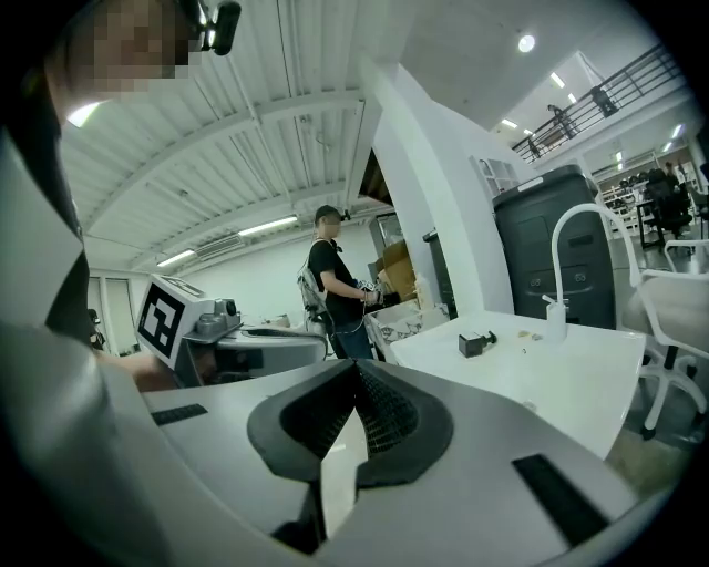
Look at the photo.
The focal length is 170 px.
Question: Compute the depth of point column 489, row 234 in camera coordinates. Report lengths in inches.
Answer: 27.7 in

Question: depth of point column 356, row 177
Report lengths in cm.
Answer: 247.5 cm

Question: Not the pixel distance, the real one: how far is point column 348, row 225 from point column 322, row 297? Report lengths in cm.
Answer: 319.3 cm

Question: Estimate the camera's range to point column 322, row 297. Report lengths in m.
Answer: 1.144 m

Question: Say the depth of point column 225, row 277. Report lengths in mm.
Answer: 3470 mm

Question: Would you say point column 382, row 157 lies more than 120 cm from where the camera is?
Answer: Yes

